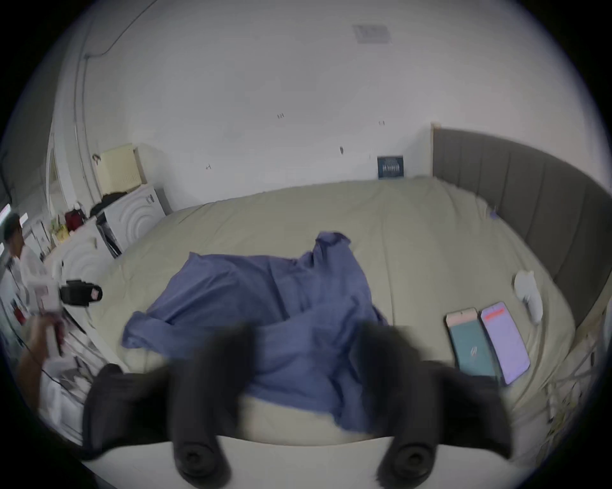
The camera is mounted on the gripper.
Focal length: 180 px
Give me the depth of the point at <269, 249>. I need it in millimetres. Roughly 530 millimetres.
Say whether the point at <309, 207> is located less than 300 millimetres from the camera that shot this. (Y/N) N.
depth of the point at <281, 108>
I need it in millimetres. Roughly 907 millimetres.
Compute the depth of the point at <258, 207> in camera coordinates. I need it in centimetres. Roughly 88.3 centimetres.
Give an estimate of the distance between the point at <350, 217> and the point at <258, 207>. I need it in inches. Roughly 19.4 inches.
